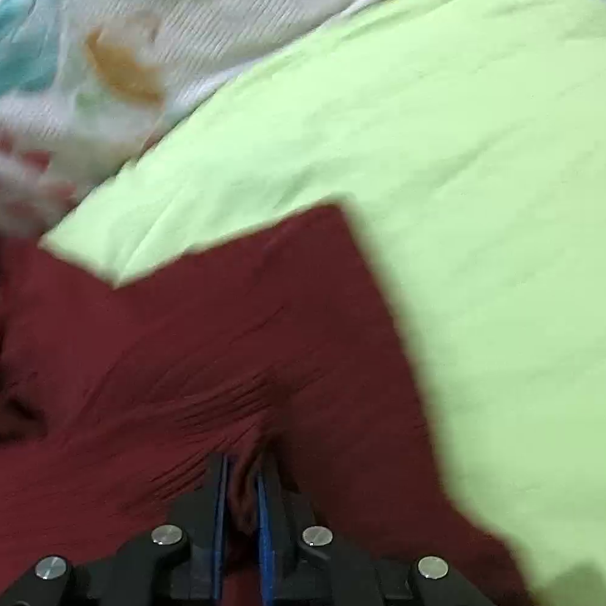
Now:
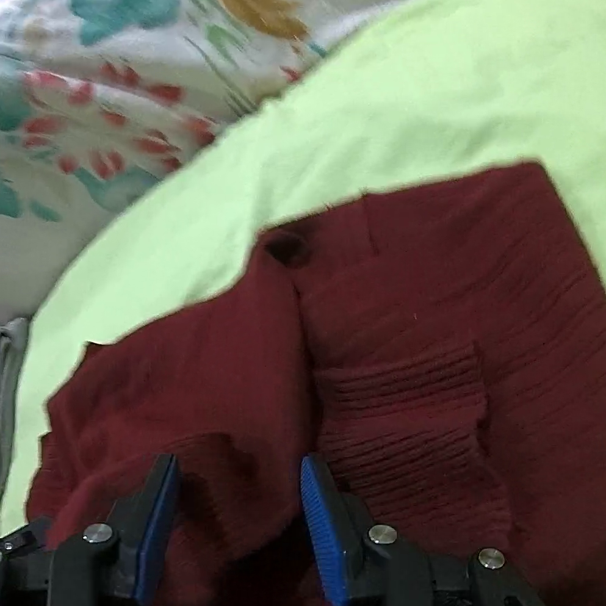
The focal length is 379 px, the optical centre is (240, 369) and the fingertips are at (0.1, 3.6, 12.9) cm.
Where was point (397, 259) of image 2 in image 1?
[206, 302]
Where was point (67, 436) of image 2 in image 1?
out of view
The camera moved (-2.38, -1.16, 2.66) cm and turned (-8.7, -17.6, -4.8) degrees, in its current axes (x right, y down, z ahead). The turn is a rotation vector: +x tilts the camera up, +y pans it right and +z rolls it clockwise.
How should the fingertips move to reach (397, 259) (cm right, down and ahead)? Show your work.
Match in image 1: (206, 302)
Lens distortion: too large to triangulate
Depth by eye ~ 15.0 cm
Right of the camera ~ 6.8 cm
Down from the camera ~ -4.8 cm
From the fingertips = (right, down, depth) - fingertips = (6.8, -4.8, 15.0) - (0.1, 3.6, 12.9) = (6.7, -8.4, 2.1) cm
Between the fingers? no
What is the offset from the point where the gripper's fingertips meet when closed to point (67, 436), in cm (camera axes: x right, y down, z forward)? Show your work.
Match in image 1: out of view, so can't triangulate
Depth by eye ~ 26.6 cm
Right of the camera ~ -13.3 cm
Down from the camera ~ 5.2 cm
From the fingertips = (right, down, depth) - fingertips = (-13.3, 5.2, 26.6) - (0.1, 3.6, 12.9) = (-13.4, 1.6, 13.7) cm
Between the fingers? no
